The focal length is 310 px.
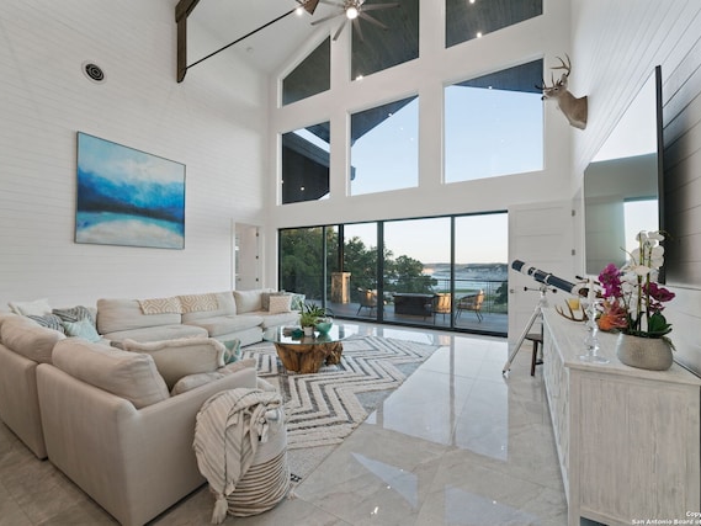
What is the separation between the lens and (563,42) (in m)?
4.97

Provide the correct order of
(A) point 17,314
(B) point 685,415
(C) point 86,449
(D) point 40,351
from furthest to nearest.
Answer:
(A) point 17,314 > (D) point 40,351 > (C) point 86,449 > (B) point 685,415

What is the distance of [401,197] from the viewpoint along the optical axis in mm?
6336

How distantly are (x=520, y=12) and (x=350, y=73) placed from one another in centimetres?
332

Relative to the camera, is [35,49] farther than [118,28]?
No

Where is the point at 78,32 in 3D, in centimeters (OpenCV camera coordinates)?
(-415, -351, 468)

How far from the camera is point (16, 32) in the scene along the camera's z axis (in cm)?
409

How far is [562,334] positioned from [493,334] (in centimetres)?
368

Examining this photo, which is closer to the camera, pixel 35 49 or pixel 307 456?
pixel 307 456

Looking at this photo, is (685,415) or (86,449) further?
(86,449)

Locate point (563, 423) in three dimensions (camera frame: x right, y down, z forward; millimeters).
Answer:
(1169, 879, 1748)

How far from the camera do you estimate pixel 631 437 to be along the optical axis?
1341 millimetres

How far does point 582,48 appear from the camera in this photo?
157 inches

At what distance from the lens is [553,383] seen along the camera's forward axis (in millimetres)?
2291

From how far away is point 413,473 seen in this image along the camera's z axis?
1.87m

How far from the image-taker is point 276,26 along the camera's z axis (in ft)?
22.5

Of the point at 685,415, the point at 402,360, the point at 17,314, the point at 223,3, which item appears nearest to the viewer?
the point at 685,415

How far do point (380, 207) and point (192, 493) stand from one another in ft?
18.5

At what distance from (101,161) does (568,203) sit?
23.8ft

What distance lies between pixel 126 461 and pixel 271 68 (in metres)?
8.80

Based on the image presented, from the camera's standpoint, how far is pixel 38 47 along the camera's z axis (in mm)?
4278

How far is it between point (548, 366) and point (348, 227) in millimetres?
5055

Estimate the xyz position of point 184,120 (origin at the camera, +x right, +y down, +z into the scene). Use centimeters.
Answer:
(-328, -282, 610)
